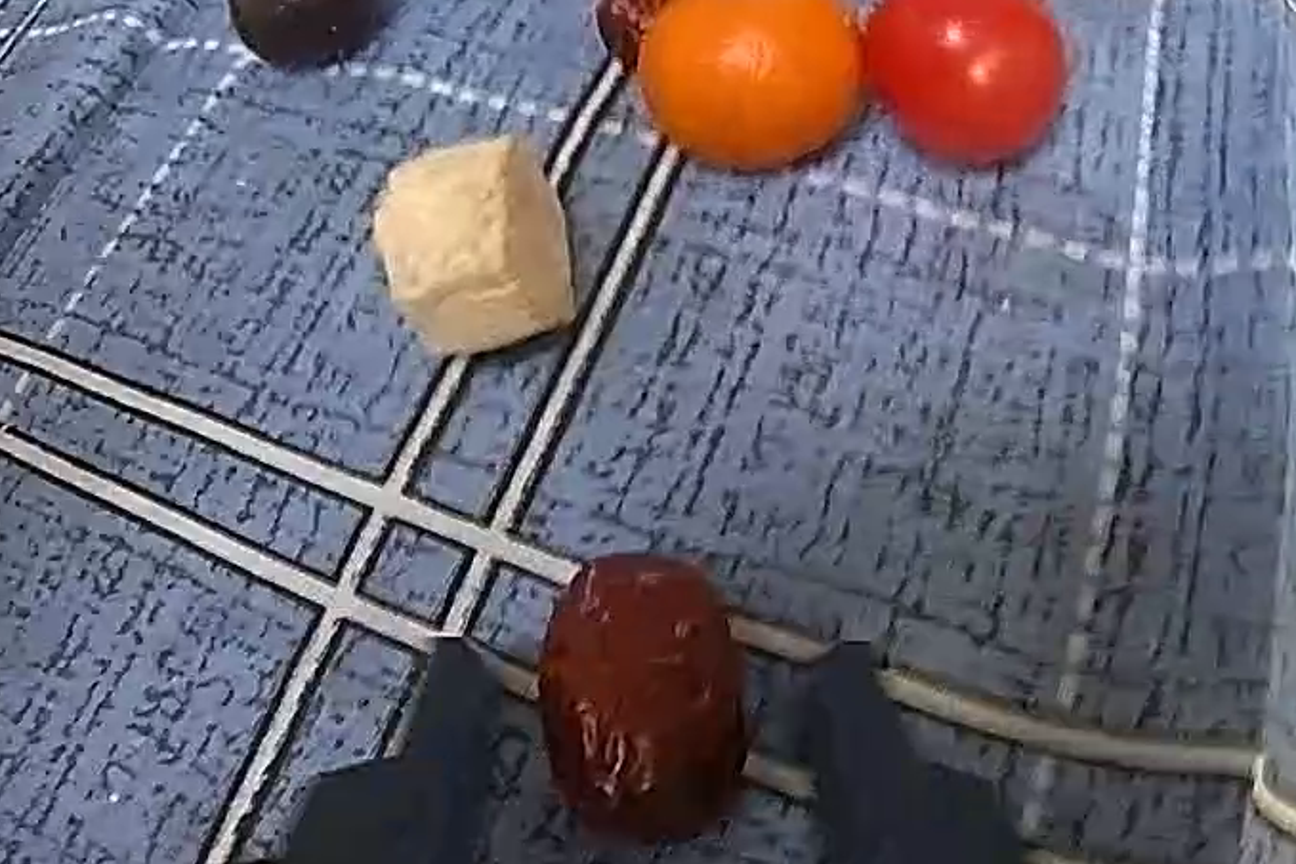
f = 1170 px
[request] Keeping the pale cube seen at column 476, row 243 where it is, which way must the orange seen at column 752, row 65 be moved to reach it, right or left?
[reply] left
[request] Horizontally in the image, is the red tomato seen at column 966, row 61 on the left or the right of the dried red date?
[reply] right
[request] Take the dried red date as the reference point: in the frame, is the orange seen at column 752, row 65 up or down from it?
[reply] up
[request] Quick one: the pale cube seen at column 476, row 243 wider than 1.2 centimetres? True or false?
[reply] True
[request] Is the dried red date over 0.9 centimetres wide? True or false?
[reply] True
